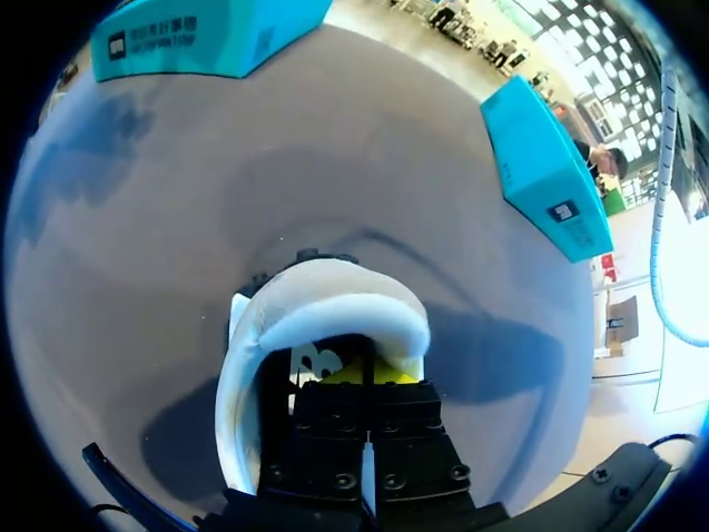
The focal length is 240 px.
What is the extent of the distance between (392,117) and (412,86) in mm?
135

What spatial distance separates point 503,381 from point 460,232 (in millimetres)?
193

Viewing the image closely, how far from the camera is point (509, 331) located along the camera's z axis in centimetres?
24.2

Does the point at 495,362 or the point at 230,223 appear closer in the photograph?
the point at 230,223

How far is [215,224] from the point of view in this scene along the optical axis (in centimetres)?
15.1

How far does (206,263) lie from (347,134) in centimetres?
18.2

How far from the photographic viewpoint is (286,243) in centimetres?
16.9

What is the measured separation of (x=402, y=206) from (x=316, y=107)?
147 millimetres

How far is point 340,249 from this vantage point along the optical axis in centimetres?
18.4

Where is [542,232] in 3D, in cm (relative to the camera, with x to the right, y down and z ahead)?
(36.6, -7.0, 34.8)

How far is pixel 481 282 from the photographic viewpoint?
0.780ft

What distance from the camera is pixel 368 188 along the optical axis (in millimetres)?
209

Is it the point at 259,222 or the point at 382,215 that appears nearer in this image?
the point at 259,222

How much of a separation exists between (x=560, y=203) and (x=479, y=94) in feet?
1.25

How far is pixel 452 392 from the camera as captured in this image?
0.625 ft

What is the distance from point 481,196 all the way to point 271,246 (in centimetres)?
27.5

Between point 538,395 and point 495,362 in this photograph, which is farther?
point 538,395

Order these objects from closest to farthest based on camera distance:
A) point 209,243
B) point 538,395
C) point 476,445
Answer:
point 209,243
point 476,445
point 538,395

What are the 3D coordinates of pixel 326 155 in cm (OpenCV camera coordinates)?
(-2.7, -10.3, 20.1)

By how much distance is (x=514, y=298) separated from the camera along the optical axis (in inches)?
10.24

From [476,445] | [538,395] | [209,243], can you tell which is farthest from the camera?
[538,395]

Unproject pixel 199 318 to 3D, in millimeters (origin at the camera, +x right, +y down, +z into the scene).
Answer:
(-106, 35, 132)

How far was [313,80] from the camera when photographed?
224 mm
